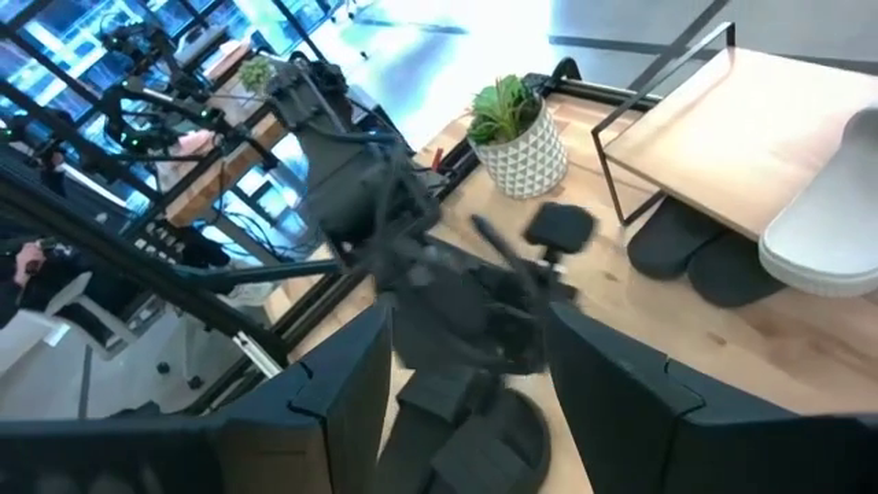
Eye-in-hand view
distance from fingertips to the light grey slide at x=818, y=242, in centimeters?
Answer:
approximately 33.8 centimeters
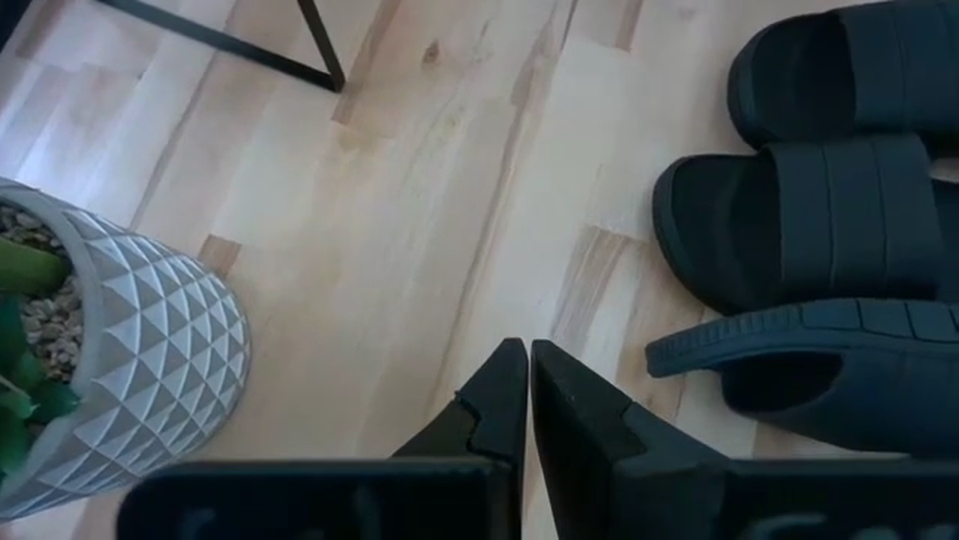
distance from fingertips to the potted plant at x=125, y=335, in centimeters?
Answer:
approximately 15.6 centimeters
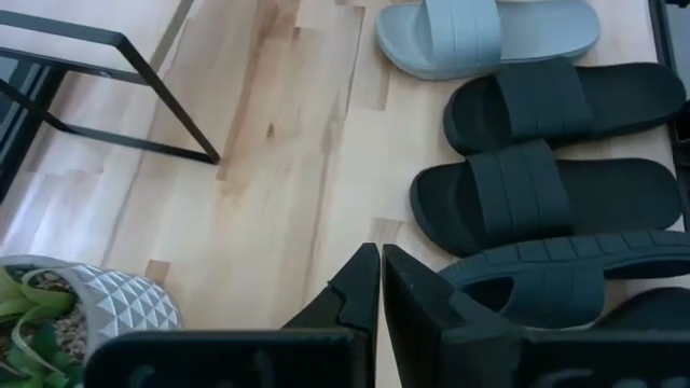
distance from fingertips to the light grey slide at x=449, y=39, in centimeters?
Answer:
approximately 34.4 centimeters
